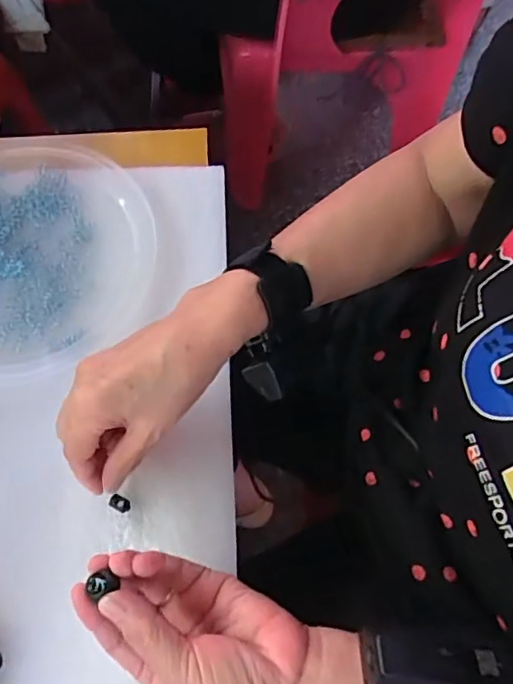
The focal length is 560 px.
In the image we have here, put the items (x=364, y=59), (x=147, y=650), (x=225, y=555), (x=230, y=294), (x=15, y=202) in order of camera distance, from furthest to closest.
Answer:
(x=364, y=59), (x=15, y=202), (x=225, y=555), (x=230, y=294), (x=147, y=650)

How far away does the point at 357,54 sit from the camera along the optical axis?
2.740 ft

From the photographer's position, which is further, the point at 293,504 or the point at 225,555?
the point at 293,504

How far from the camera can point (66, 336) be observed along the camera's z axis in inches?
17.68

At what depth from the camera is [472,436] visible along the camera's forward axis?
31.2 cm

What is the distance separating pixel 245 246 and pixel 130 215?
0.579 m

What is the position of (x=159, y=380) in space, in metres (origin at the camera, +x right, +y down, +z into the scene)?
(-0.062, 0.024, 0.349)

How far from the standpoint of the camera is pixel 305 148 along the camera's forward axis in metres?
1.150

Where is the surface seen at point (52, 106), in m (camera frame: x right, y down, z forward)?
(-0.391, -0.450, 1.029)

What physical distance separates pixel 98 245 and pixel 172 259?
0.068 m

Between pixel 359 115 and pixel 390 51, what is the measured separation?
1.097 feet

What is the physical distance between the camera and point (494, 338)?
0.296 metres

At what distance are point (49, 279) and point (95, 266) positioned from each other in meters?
0.041

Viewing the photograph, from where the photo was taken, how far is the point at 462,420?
31.8 cm

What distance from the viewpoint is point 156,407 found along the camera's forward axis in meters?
0.354

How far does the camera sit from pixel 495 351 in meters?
0.294

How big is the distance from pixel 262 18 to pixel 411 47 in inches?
9.81

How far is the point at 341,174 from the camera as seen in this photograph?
3.755ft

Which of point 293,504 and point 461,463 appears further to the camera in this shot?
point 293,504

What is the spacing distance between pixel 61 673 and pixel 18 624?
0.043 meters

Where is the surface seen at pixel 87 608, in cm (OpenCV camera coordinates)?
(-9.3, 14.5, 30.4)

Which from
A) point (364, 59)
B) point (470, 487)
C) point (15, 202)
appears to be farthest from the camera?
point (364, 59)
